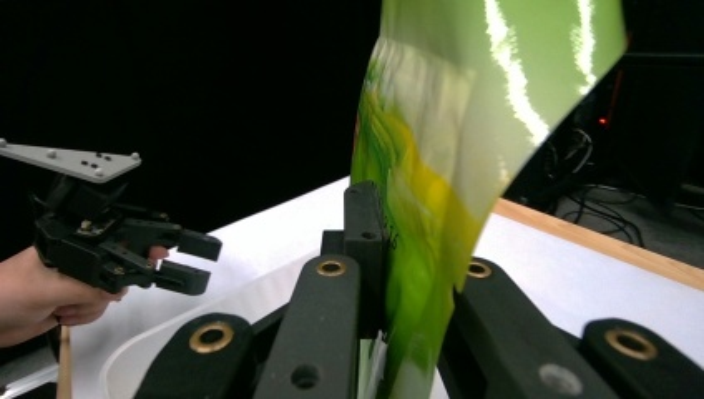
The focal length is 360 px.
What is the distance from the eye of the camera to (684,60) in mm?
810

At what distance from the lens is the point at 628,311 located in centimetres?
32.2

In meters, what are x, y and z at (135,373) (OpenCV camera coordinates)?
(-0.148, 0.119, 0.245)

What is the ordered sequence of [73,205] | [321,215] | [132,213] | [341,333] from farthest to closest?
[321,215] > [132,213] > [73,205] > [341,333]

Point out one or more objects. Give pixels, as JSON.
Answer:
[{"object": "pouch", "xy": [440, 167]}]

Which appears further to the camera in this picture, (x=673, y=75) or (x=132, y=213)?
(x=673, y=75)

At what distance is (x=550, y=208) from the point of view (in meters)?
1.587

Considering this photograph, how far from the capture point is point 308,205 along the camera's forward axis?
58.2 cm

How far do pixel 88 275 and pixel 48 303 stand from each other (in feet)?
0.149

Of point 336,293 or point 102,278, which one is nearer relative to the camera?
point 336,293

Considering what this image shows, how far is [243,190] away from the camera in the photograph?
117.6 cm

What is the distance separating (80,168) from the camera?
27.0 centimetres

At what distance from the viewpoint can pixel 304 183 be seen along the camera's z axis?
52.16 inches

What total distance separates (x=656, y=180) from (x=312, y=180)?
1294mm

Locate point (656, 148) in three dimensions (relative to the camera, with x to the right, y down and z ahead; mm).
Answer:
(1155, -190, 1354)

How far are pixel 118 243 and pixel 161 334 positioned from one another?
0.110m

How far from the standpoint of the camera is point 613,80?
159.7cm

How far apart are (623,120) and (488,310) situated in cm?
192.2
